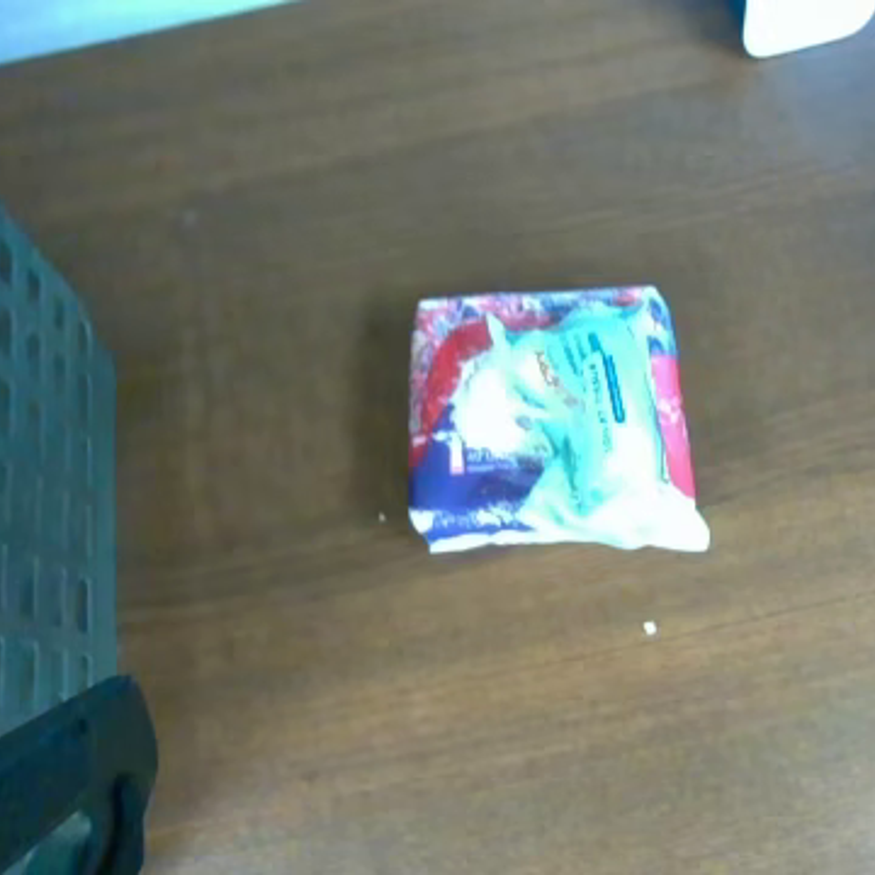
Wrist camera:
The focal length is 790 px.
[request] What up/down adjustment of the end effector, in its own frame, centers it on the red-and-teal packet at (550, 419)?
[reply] Down by 7.9cm.
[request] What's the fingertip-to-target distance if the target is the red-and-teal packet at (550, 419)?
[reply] 27.2cm.
